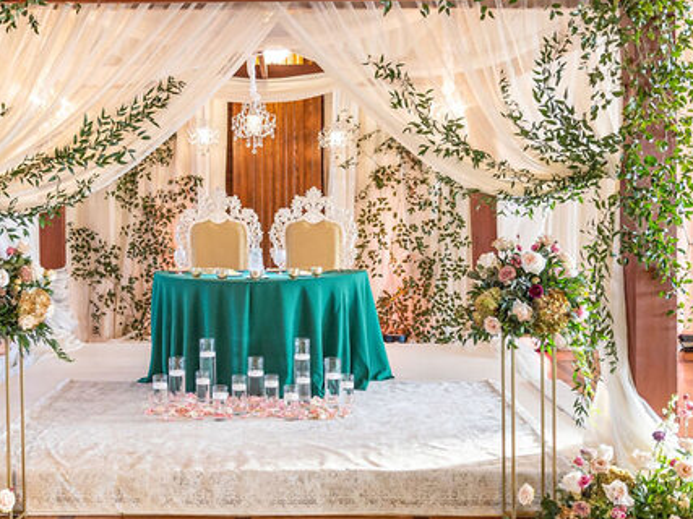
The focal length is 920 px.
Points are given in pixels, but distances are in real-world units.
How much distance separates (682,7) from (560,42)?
48 cm

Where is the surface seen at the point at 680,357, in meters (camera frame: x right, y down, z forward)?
(2.54, 0.74, 7.23)

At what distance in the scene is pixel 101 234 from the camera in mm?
8154

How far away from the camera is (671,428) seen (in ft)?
12.1

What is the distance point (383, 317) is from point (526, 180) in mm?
4578

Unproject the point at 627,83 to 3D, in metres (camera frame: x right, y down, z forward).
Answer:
(1.13, -0.71, 3.73)

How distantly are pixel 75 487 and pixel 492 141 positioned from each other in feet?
7.50

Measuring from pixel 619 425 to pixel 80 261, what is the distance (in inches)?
219

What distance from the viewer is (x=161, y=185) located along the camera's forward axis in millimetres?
8200

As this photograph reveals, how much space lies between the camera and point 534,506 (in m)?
3.91

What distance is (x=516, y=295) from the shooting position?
12.1ft

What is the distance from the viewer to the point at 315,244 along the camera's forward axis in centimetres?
702

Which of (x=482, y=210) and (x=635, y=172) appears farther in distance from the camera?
(x=482, y=210)

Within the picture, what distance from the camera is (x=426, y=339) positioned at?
806 centimetres

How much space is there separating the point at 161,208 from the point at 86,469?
4557mm

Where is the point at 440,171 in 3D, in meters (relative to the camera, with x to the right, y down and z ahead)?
(0.41, -0.39, 4.00)

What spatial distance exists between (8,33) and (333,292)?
2.58 metres

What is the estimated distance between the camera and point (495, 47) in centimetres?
385

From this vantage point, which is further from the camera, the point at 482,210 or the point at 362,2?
the point at 482,210

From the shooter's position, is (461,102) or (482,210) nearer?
(461,102)

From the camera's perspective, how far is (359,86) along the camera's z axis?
12.9ft
